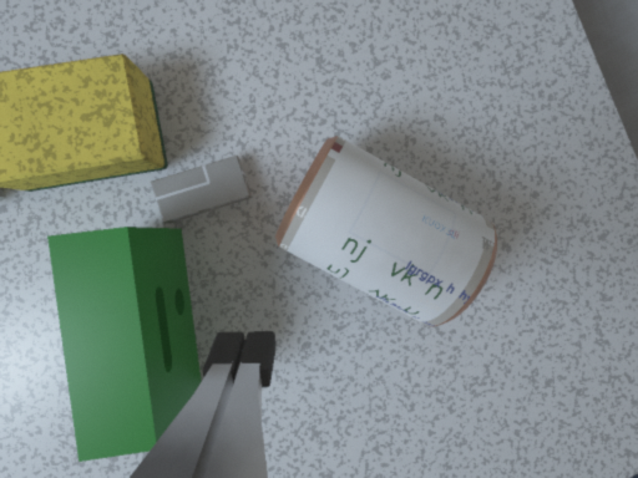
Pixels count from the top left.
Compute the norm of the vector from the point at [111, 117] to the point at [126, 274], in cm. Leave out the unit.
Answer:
10
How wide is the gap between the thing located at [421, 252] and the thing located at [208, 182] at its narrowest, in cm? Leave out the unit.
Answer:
3
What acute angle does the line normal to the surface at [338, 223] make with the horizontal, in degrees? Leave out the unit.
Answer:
73
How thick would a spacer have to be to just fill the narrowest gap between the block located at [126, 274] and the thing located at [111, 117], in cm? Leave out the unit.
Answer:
4
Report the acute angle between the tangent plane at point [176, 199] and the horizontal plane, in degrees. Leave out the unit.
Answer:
0
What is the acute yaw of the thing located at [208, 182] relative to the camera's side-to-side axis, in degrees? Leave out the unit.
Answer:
18
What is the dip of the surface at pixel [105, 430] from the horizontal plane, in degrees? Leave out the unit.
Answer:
0
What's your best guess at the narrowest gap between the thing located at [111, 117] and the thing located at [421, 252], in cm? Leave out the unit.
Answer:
9
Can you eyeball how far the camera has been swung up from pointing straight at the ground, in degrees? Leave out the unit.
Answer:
3
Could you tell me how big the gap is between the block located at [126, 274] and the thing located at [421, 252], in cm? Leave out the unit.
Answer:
7
